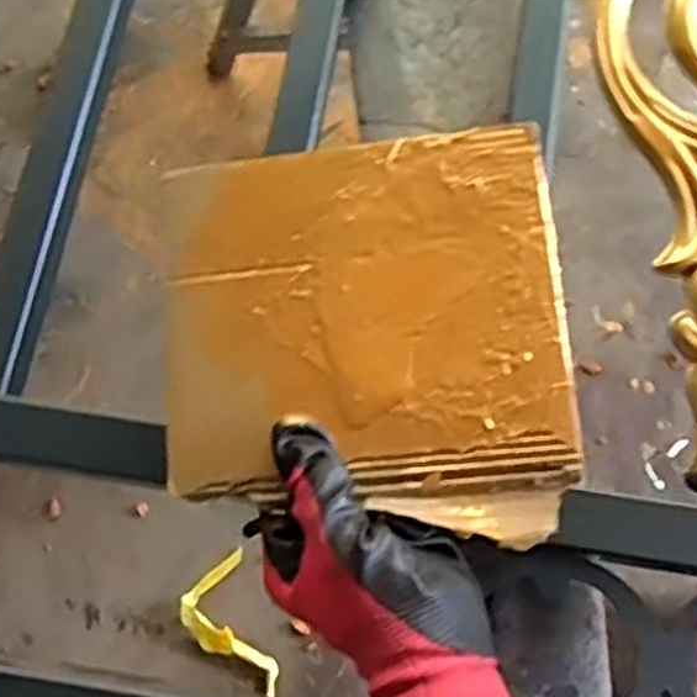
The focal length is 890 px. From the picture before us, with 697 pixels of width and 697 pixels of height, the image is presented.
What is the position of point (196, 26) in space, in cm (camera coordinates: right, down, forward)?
(-22.3, -47.4, 130.4)

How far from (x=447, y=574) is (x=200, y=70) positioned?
3.538ft

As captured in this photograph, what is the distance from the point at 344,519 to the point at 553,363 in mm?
111

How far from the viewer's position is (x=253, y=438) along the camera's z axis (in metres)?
0.397

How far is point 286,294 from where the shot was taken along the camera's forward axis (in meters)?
0.407

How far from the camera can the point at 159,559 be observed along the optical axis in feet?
3.724

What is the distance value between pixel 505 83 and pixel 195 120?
85.5 cm

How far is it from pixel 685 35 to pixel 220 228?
0.297m

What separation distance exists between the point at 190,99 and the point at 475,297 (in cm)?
99.7

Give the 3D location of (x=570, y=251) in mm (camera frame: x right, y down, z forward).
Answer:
(305, -134, 1213)

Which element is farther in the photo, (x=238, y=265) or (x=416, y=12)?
(x=416, y=12)

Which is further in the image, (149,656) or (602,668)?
(149,656)

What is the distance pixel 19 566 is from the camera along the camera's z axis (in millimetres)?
1119

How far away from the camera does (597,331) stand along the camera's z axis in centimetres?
118.2

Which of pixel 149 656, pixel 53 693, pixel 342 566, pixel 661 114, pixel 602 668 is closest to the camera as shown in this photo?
pixel 342 566

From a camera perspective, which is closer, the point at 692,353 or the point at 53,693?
the point at 53,693

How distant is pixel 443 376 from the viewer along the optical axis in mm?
388

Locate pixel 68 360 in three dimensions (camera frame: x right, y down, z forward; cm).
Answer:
(-38.0, 1.7, 121.2)

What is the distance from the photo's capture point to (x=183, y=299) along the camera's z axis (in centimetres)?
41.2

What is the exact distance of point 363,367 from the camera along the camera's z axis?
39.6cm

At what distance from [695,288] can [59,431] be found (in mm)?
334

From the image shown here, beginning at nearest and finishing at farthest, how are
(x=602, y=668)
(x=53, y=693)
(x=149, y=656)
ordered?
(x=53, y=693), (x=602, y=668), (x=149, y=656)

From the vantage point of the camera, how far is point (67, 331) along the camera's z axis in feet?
3.989
